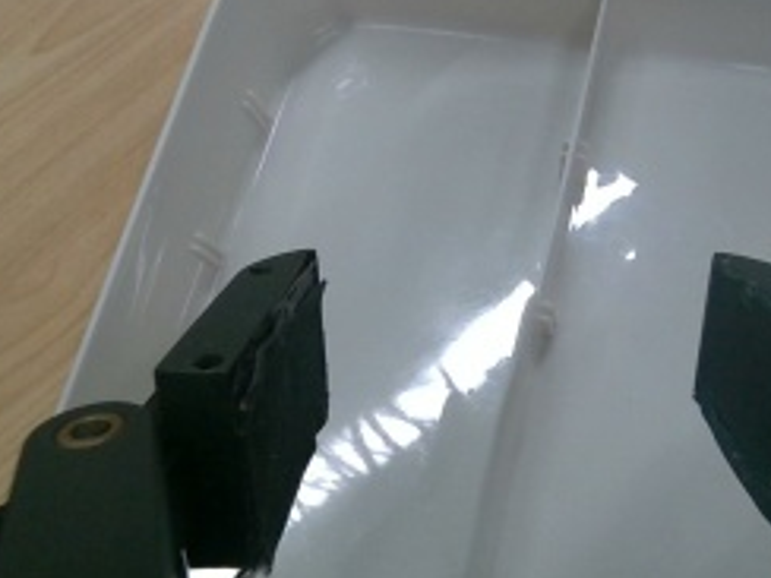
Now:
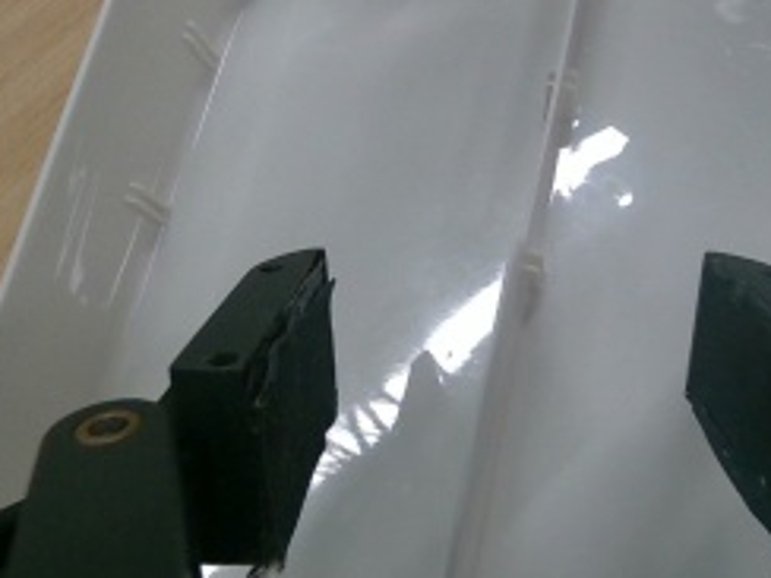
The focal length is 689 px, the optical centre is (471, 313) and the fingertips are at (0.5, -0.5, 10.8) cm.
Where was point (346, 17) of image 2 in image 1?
[385, 86]
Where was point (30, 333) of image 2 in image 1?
[113, 362]
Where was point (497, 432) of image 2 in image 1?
[510, 452]
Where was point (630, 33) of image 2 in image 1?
[639, 102]
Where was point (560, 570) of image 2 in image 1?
out of view
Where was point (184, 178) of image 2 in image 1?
[239, 229]
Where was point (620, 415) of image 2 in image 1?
[628, 439]
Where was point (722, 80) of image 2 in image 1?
[721, 147]
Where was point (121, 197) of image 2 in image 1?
[187, 244]
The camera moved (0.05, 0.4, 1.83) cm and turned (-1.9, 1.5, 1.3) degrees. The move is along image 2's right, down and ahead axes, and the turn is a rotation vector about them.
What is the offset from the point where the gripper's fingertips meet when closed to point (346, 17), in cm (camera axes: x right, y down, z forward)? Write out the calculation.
Same point in image 1: (385, 86)
Lens distortion: small
With the camera's turn undone = (385, 86) rotated by (1.9, -1.5, -1.3) degrees = (360, 62)
Shift in y = 62 - 17 = 45 px
Pixels from centre = 62 - 313 = -251 px
Depth = (focal length × move down - pixels from centre × move ahead) / shift = (689 × 0.4 - (-251) × 1.83) / 45 = (275.6 - (-459.33)) / 45 = 734.93 / 45 = 16.3 cm
Right of the camera = (x - centre x) × depth / focal length = (346 - 471) × 16.3 / 689 = -3.0 cm
Down from the camera = (y - centre y) × depth / focal length = (17 - 313) × 16.3 / 689 = -7.0 cm
From the fingertips = (right, down, depth) - fingertips = (-3.0, -7.0, 16.3) - (0.5, -0.5, 10.8) = (-3.5, -6.5, 5.5) cm
Is that point where the fingertips would close? no
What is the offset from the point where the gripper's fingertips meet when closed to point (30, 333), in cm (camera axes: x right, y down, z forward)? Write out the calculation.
Same point in image 1: (113, 362)
Lens distortion: small
With the camera's turn undone = (113, 362) rotated by (1.9, -1.5, -1.3) degrees = (91, 348)
Shift in x = 91 - 30 = 61 px
Pixels from centre = 91 - 471 = -380 px
Depth = (focal length × move right - pixels from centre × move ahead) / shift = (689 × 0.05 - (-380) × 1.83) / 61 = (34.45 - (-695.4)) / 61 = 729.85 / 61 = 12.0 cm
Right of the camera = (x - centre x) × depth / focal length = (30 - 471) × 12.0 / 689 = -7.7 cm
Down from the camera = (y - centre y) × depth / focal length = (333 - 313) × 12.0 / 689 = 0.3 cm
From the fingertips = (right, down, depth) - fingertips = (-7.7, 0.3, 12.0) - (0.5, -0.5, 10.8) = (-8.2, 0.8, 1.2) cm
Is that point where the fingertips would close? no
